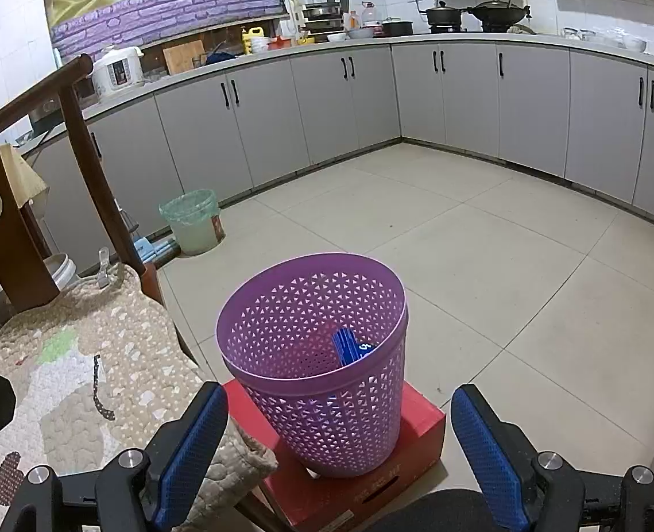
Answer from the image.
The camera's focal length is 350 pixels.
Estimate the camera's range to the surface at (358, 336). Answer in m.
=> Around 0.506 m.
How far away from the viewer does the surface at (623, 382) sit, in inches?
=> That's 23.3 in.
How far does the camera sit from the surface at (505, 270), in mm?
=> 1031 mm or so.
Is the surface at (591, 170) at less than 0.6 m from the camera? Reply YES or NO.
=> NO.
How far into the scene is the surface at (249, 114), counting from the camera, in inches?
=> About 67.2 in.
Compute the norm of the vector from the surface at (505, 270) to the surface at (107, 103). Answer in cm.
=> About 176.5 cm apart.
